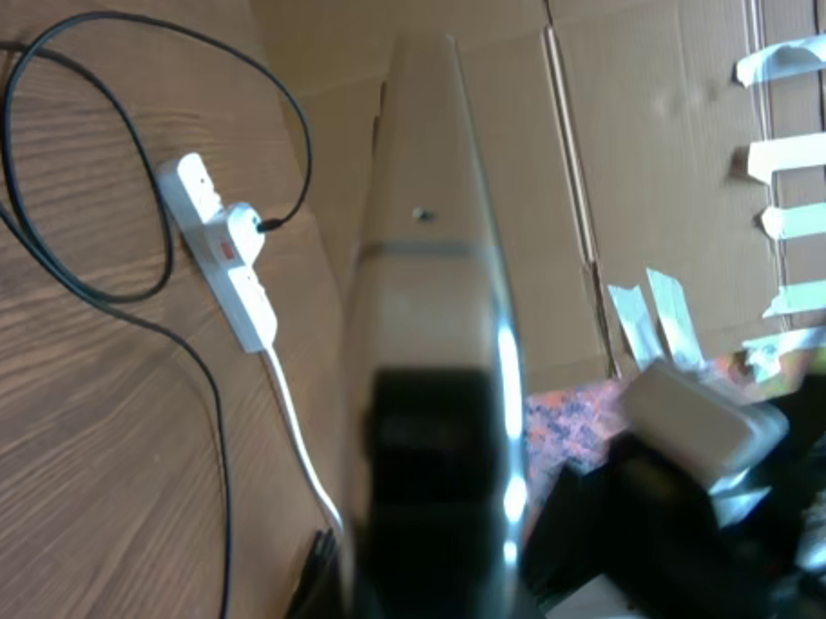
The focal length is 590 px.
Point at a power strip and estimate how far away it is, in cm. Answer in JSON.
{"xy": [220, 230], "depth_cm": 52.9}
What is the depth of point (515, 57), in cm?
91.7
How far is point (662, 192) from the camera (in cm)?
97.5
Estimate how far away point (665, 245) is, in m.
1.001
